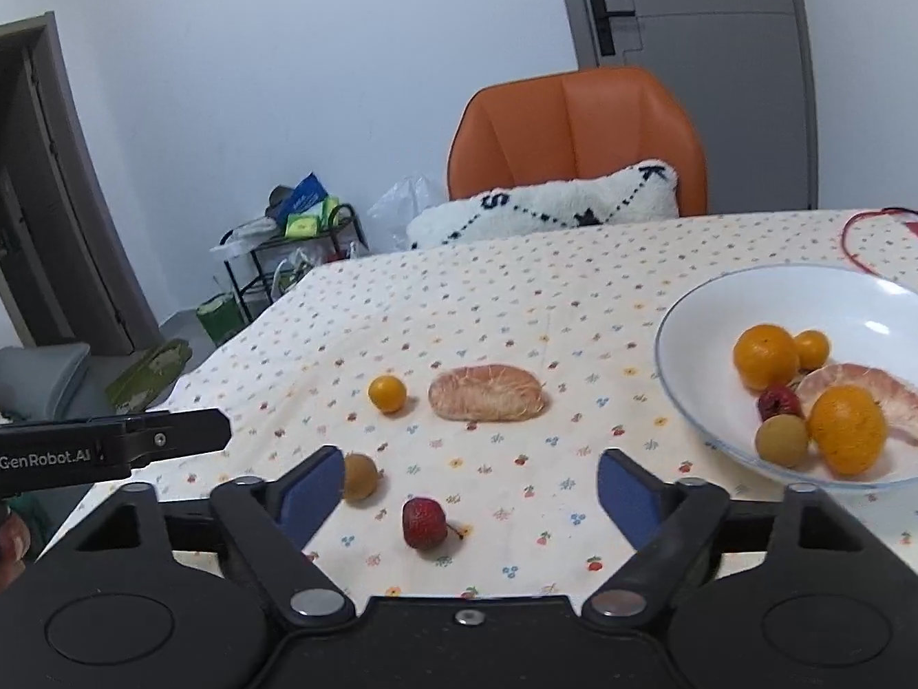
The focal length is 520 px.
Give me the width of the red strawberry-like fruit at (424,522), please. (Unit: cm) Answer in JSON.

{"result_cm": 2.1}

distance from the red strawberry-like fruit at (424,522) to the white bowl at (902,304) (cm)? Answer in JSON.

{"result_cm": 32.0}

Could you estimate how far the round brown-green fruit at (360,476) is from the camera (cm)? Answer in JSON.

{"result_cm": 26.5}

